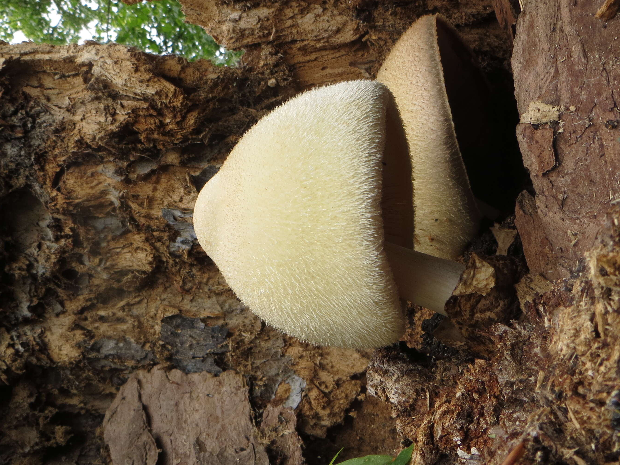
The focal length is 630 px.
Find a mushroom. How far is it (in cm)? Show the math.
Position in the image: (323, 221)
Opposite edges: (289, 100), (360, 347)
Size in the image = √((360 − 289)² + (347 − 100)²) = 257 px
Real size ≈ 6.6 cm
Depth = focal length × real size ÷ size in the image = 630 × 6.6 ÷ 257 = 16.2 cm
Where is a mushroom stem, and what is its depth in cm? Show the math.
Position in the image: (423, 276)
Opposite edges: (383, 249), (451, 295)
Size in the image = √((451 − 383)² + (295 − 249)²) = 82 px
Real size ≈ 2.2 cm
Depth = focal length × real size ÷ size in the image = 630 × 2.2 ÷ 82 = 16.9 cm
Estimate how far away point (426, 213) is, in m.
0.179
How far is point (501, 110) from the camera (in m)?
0.194
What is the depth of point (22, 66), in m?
0.224
